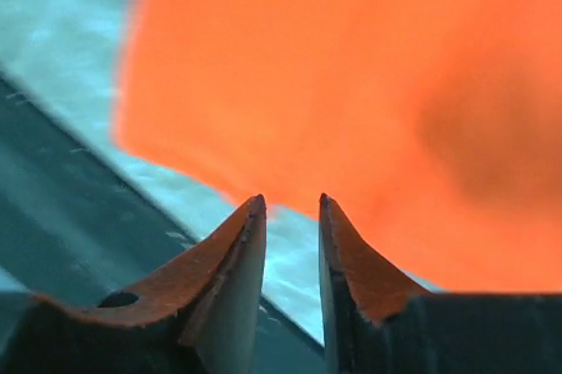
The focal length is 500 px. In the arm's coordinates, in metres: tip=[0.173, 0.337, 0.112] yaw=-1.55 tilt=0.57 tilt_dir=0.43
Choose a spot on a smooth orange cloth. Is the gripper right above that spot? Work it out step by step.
Smooth orange cloth: pixel (449, 38)
Where the gripper would land: (351, 115)
Error right in the picture ≈ 0.042 m
Error up in the picture ≈ 0.037 m
Picture right, in the arm's axes = (cos(yaw), sin(yaw)) = (cos(-1.55), sin(-1.55)) = (0.021, -1.000)
Picture up, in the arm's axes = (-sin(yaw), cos(yaw)) = (1.000, 0.021)
Move = error right × picture right + error up × picture up = 0.042 × (0.021, -1.000) + 0.037 × (1.000, 0.021) = (0.038, -0.041) m
Goal = tip + move = (0.173, 0.337) + (0.038, -0.041) = (0.211, 0.296) m
Length of the move = √(0.038² + (-0.041)²) = 0.056 m
Lined up (within 0.02 m)? 0.056 ≥ 0.02, so no
